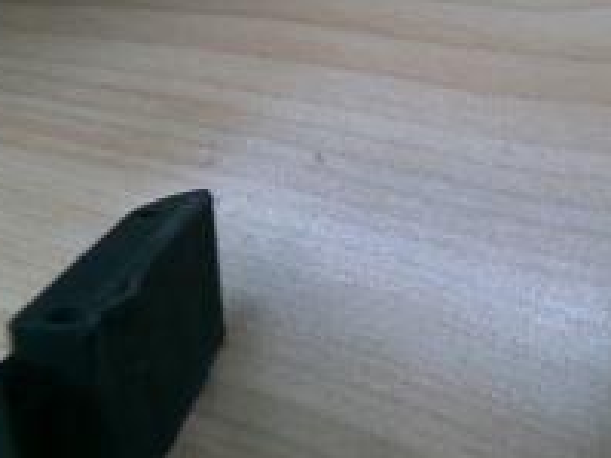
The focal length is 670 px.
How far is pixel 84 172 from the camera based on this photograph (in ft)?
0.41

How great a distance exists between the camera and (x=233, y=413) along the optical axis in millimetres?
101

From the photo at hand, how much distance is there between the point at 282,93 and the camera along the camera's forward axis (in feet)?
0.41

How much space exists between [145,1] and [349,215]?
0.216 ft

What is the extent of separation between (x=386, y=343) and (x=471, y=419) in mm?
17

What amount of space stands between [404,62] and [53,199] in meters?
0.07

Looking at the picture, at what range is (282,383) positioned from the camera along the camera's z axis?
10.2 cm

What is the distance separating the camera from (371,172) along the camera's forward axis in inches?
4.57

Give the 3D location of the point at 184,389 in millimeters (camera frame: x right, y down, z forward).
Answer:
(-14, 19, 84)

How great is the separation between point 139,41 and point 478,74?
67mm

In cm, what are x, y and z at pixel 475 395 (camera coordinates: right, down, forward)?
(2.5, 2.5, 9.7)

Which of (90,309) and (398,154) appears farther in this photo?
(398,154)

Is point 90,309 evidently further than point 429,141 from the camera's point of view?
No

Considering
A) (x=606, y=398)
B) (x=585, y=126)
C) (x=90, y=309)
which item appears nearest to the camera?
(x=90, y=309)

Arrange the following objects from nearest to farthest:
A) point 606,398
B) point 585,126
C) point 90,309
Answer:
point 90,309
point 606,398
point 585,126

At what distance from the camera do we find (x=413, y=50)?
0.13 metres

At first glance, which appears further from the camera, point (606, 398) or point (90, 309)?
point (606, 398)

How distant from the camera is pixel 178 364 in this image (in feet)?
0.27

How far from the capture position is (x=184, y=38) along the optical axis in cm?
13.5

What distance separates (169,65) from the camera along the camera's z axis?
5.21 inches

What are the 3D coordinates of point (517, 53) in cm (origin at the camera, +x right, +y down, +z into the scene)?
(4.1, -3.4, 12.3)

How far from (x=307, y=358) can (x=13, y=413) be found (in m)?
0.04

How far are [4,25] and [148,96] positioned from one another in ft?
0.12
